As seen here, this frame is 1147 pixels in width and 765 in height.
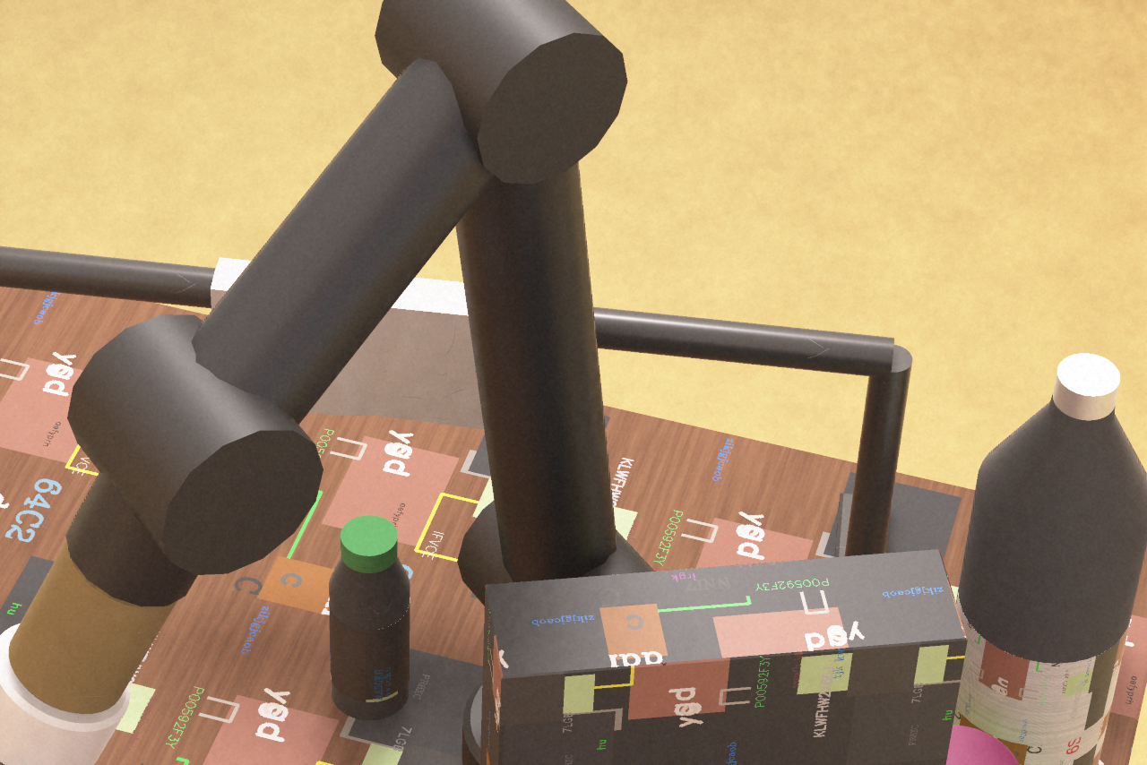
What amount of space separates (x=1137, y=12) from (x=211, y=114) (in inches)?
39.38

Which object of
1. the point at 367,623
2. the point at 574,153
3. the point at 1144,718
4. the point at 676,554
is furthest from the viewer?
the point at 1144,718

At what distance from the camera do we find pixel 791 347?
1.758m

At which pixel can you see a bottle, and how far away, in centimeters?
(1053,572), 161.8 centimeters

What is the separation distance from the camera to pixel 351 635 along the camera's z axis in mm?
1777

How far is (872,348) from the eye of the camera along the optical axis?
69.15 inches

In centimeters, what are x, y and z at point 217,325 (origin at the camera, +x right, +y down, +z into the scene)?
(-14.9, -2.4, 139.6)

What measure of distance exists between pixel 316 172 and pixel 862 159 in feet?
1.811

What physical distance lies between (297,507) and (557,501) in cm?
23.9

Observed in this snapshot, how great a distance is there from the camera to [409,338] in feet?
5.823

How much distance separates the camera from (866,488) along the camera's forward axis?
1.819m

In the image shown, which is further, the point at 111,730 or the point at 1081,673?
the point at 1081,673

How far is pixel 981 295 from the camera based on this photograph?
10.613ft

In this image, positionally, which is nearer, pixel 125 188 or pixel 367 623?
pixel 367 623

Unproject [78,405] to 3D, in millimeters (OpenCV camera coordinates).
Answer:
(-209, 10, 1405)

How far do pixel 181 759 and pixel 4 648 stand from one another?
0.333m

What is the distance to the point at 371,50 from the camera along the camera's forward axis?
3.481 meters

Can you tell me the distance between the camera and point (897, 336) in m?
3.187
